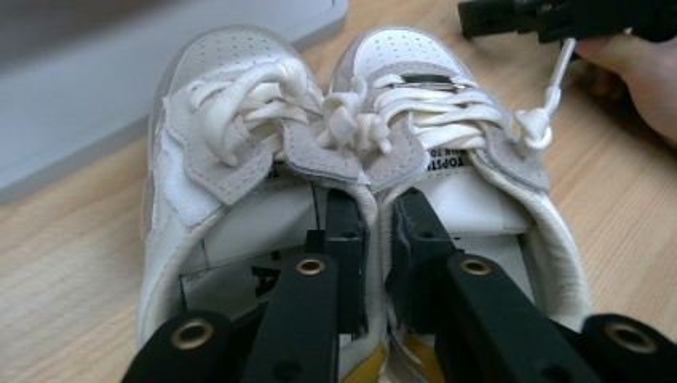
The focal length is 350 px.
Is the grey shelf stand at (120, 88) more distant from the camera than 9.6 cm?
yes

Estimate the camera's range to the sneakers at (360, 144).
The depth is 10.2 cm.

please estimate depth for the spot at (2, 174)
Roughly 15.9 cm.

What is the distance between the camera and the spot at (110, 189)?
Estimated at 17.4 cm.

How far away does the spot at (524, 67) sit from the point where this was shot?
About 25.7 cm from the camera.

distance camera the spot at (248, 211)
Its depth is about 9.6 cm.

